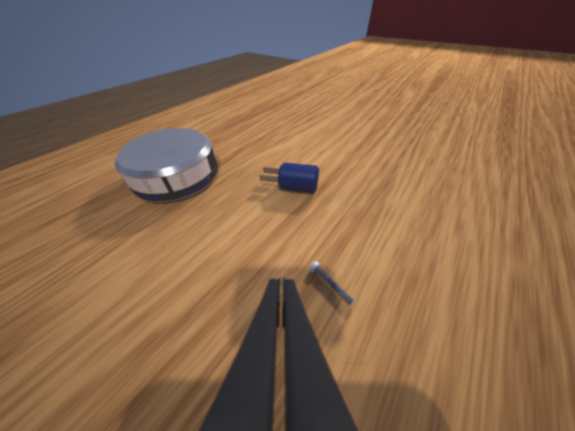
(1) what depth is the can at 168,164 at
Solution: 18.1 centimetres
(2) For this image, is the bolt at 331,282 less than 24 centimetres away from the camera? Reply YES or NO.
Solution: YES
(3) Looking at this photo, what's the depth of the charger at 293,176?
Solution: 19.2 centimetres
